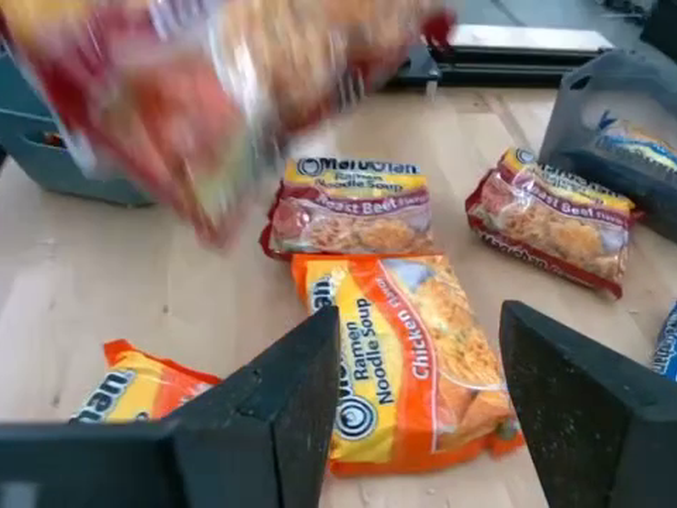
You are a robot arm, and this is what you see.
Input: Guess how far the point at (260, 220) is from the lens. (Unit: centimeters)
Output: Around 36.7 cm.
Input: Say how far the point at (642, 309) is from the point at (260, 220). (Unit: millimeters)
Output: Around 301 mm.
